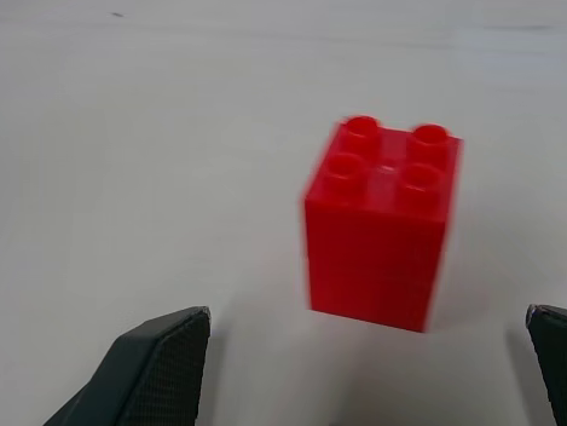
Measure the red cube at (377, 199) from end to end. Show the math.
Physical size ~ 4.4 cm
Edges: (355, 317), (391, 129)
Size in pixels = sqrt((391 - 355)**2 + (317 - 129)**2) = 191 px
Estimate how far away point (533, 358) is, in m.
0.107
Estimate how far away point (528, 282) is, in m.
0.120
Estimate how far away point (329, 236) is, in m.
0.099
